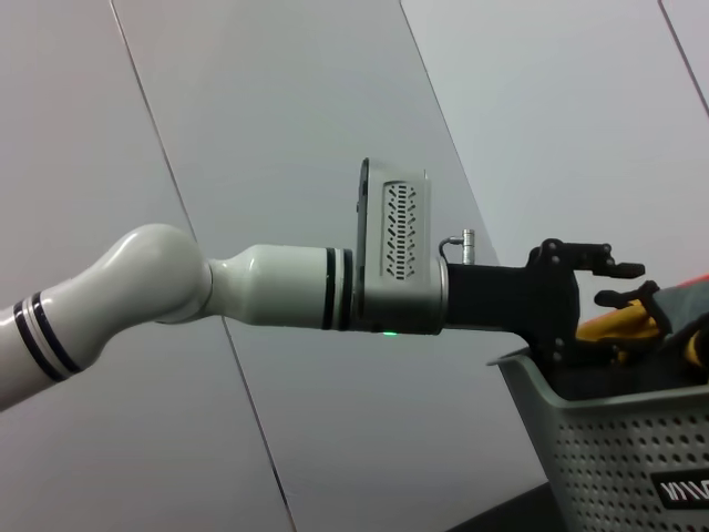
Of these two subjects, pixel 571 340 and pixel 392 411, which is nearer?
pixel 571 340

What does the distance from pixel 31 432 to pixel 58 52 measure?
41.0cm

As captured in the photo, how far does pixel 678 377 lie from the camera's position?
1.306 ft

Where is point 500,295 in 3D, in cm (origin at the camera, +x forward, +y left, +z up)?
(44.5, -9.2, -1.8)

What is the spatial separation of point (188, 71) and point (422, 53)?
30.7cm

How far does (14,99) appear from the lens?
0.726m

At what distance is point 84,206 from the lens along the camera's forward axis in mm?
725

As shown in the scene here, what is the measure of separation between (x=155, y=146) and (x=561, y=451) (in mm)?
545

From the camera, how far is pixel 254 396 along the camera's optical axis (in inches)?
29.02

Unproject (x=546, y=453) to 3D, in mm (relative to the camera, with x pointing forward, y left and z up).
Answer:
(479, -131, -132)

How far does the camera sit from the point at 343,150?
83.8 cm

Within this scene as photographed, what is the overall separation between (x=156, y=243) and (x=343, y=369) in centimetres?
40.5

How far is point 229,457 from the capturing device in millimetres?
715

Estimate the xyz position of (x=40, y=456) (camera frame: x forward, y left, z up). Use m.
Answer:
(0.660, 0.313, -0.184)

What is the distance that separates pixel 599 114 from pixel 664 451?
40.6 centimetres

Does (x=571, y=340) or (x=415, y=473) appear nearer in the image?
(x=571, y=340)

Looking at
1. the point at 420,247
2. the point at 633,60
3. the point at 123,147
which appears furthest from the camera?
the point at 123,147

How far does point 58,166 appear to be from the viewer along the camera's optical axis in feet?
2.379

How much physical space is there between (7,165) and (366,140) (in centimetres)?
40.6

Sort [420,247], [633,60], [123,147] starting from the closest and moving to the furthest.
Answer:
[420,247] → [633,60] → [123,147]

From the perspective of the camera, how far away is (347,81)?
860mm

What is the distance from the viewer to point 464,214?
2.857 feet

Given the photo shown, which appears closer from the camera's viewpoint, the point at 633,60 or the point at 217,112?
the point at 633,60
